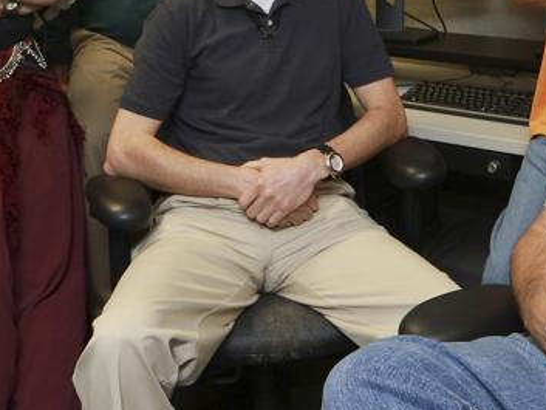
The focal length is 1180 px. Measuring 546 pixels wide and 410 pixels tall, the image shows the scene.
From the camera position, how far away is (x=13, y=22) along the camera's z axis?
206 cm

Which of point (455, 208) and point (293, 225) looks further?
point (455, 208)

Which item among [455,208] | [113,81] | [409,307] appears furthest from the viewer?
[455,208]

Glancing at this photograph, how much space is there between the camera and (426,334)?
1479 millimetres

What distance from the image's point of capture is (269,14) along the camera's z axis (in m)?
2.07

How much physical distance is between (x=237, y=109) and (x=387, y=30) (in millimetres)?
718

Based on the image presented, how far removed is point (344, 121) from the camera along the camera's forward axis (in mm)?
2142

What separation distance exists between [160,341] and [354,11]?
2.46 feet

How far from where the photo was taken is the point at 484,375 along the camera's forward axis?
141cm

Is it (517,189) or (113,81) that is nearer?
(517,189)

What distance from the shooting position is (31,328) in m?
2.06

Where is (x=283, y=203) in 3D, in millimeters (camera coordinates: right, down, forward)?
(18, -4, 1960)

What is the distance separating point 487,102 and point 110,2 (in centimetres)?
81

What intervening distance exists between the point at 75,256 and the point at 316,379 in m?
0.74

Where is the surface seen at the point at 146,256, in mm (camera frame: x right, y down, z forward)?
(-206, 81, 1916)

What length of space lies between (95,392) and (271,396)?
0.51 meters

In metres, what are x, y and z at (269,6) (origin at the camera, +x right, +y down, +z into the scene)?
(-0.01, -0.35, 2.07)

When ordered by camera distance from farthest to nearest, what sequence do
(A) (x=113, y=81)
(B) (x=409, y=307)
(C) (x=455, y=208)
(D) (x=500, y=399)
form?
(C) (x=455, y=208), (A) (x=113, y=81), (B) (x=409, y=307), (D) (x=500, y=399)

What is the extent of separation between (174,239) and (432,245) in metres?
0.93

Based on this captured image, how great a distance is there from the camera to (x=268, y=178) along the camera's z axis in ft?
6.43

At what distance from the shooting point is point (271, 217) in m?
1.97

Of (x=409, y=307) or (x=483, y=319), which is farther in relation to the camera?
(x=409, y=307)

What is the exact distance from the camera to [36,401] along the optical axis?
2.05 m
